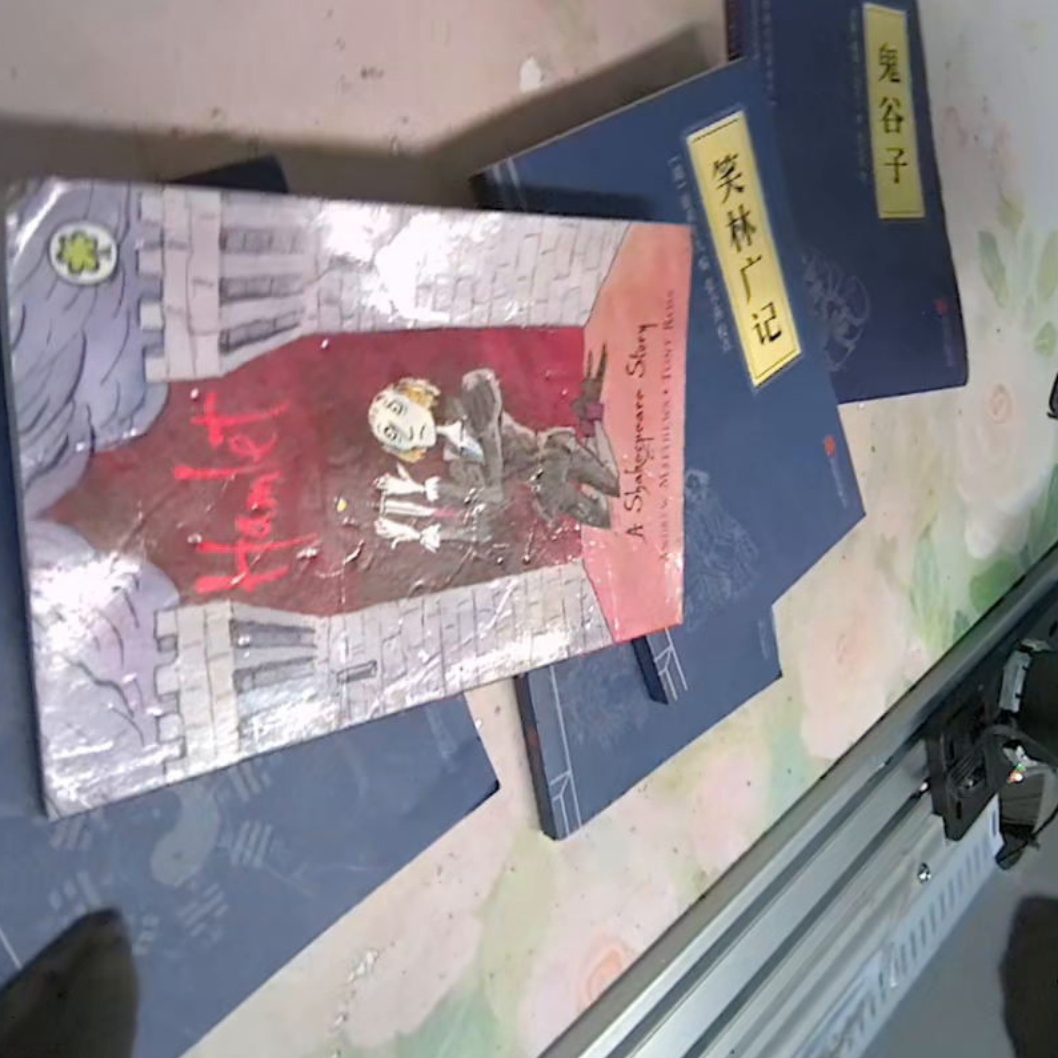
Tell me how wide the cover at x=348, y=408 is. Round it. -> I'd estimate 13 centimeters.
